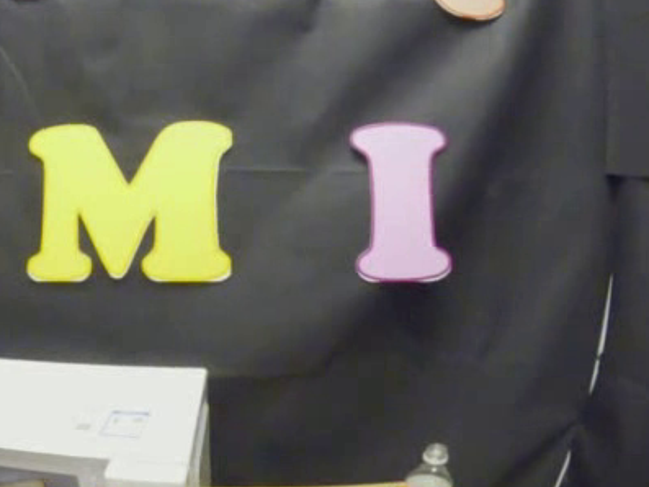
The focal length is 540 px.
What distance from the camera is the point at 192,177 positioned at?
885mm

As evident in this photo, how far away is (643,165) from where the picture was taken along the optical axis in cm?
85.6

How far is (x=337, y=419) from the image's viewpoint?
95.0 centimetres

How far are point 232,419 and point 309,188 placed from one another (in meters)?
0.502

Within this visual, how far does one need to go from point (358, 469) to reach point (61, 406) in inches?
25.34

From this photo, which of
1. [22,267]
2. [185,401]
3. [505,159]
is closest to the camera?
[185,401]

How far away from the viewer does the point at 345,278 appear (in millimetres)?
936

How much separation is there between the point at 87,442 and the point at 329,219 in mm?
594

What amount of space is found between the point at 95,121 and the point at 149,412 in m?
0.586

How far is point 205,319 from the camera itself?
2.956ft

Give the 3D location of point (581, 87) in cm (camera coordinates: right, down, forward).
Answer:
(53.0, -36.5, 92.9)

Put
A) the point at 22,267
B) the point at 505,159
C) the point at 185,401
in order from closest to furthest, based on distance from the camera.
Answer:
the point at 185,401 < the point at 22,267 < the point at 505,159

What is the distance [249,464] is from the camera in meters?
0.926

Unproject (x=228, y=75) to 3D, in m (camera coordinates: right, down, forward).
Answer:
(-0.160, -0.343, 0.883)

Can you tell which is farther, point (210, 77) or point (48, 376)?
point (210, 77)

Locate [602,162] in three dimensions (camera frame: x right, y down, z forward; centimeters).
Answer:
(56.9, -19.7, 94.6)

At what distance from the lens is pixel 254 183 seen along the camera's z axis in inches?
35.75

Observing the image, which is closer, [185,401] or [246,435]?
[185,401]

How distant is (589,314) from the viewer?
970mm

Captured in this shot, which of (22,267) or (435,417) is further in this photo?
(435,417)

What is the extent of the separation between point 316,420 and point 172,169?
591 mm

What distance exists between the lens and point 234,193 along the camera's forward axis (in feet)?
2.965

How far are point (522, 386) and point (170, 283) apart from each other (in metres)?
0.732
